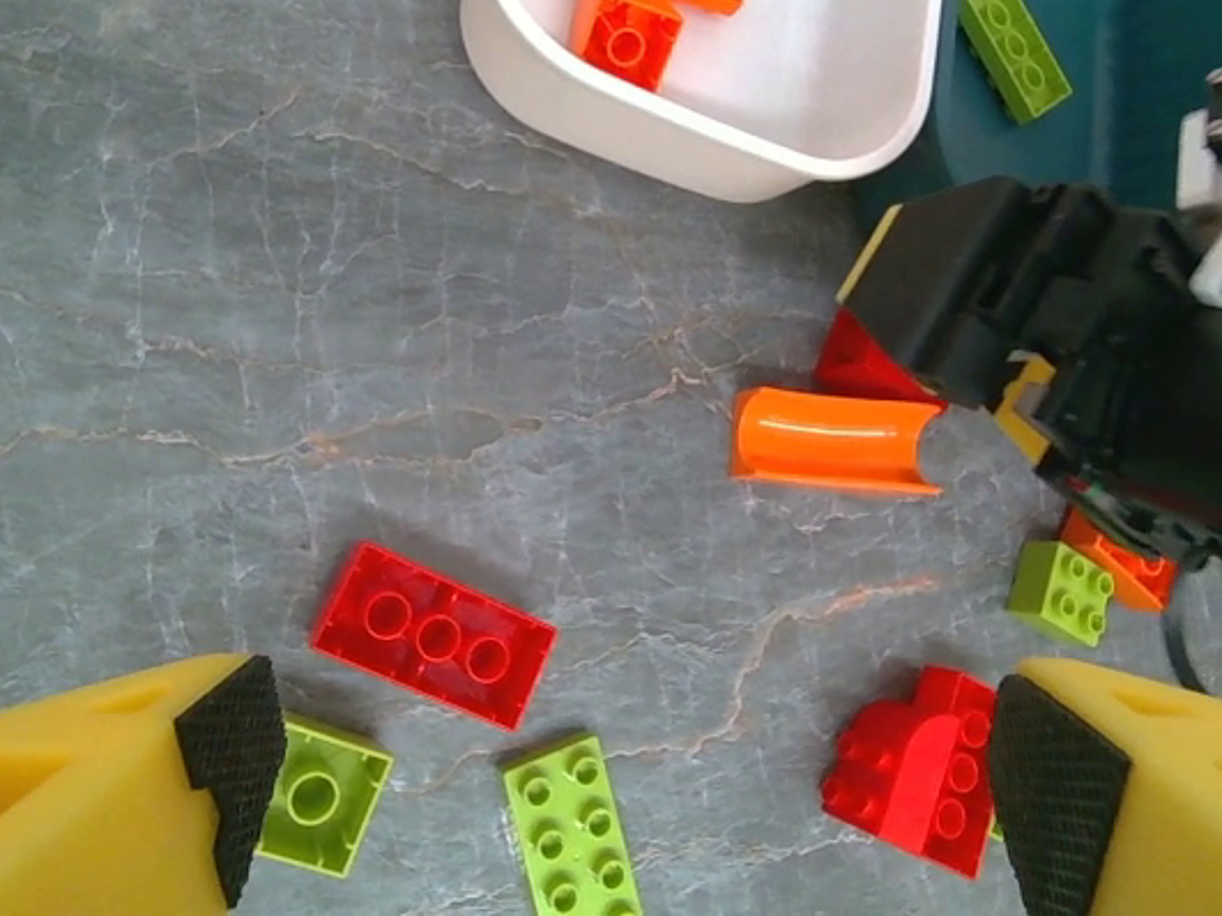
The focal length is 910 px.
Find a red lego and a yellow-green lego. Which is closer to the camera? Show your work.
Red lego: pixel (396, 622), depth ≈ 25.4 cm
Yellow-green lego: pixel (1062, 592), depth ≈ 35.4 cm
Depths: 25.4 < 35.4
Closer to the camera: red lego
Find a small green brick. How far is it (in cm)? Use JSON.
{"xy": [1011, 47], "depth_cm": 40.8}
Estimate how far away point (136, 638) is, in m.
0.24
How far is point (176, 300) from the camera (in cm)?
26.4
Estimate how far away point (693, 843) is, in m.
0.30
